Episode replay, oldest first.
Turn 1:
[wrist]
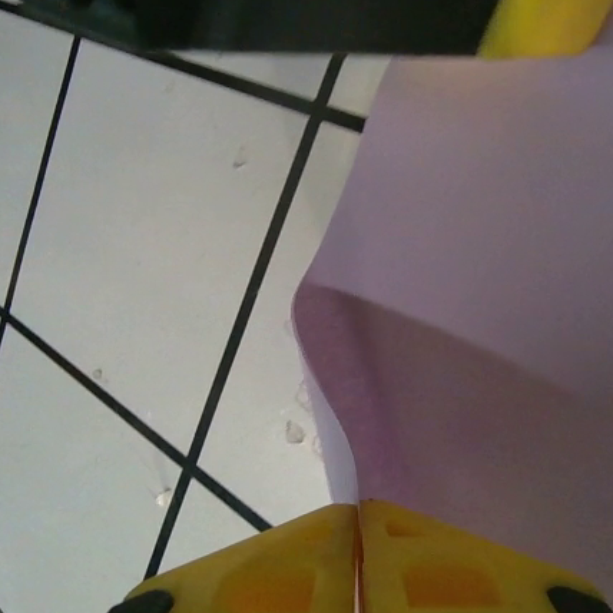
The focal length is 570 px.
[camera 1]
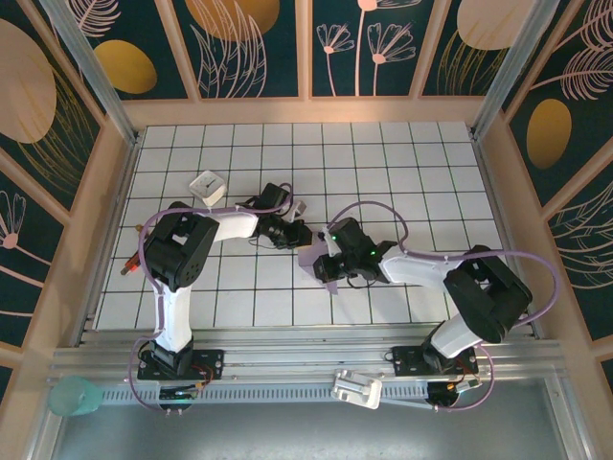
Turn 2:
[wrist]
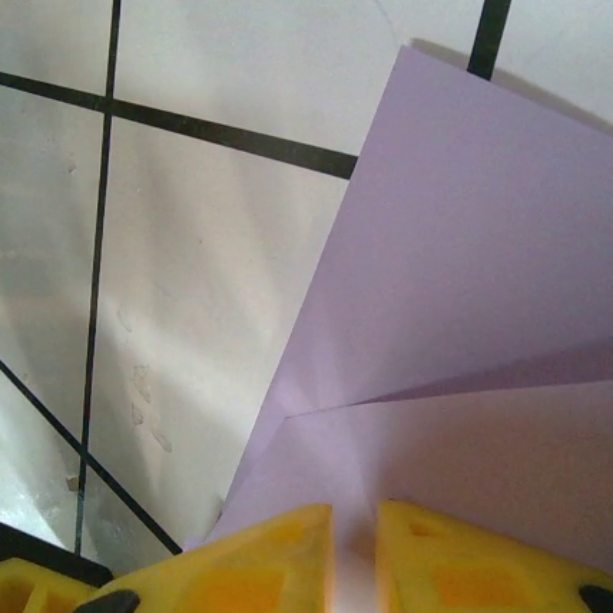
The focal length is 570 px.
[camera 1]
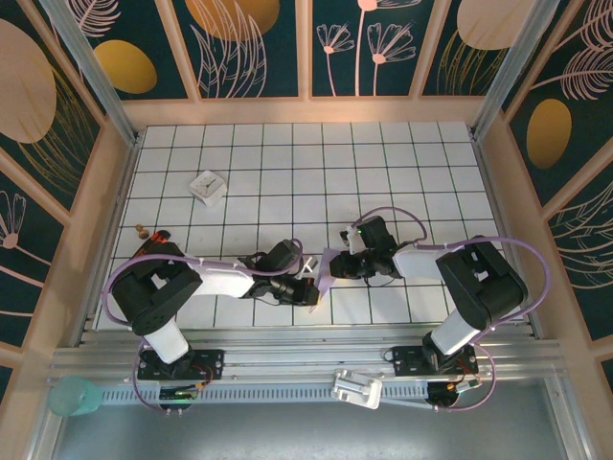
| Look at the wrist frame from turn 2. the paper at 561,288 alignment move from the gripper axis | right by 1.0 in / up by 1.7 in |
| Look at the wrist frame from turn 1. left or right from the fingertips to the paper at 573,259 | right |
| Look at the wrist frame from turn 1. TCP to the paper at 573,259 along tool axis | 1.3 in |
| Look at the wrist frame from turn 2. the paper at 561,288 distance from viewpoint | 2.8 in |
